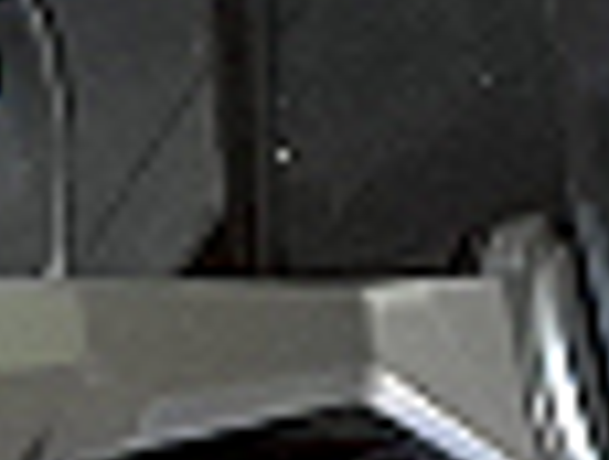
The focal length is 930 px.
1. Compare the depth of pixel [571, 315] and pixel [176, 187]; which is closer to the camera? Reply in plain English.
Pixel [571, 315] is closer to the camera.
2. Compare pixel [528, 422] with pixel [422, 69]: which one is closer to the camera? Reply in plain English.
That's pixel [528, 422].
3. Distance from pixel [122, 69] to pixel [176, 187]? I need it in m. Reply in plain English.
The distance is about 0.084 meters.
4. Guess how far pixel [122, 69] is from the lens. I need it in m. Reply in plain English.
0.565 meters.
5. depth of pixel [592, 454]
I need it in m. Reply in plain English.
It's 0.324 meters away.
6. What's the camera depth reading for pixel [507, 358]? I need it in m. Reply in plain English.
Looks like 0.309 meters.
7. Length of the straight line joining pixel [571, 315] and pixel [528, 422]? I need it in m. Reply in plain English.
It's about 0.051 meters.
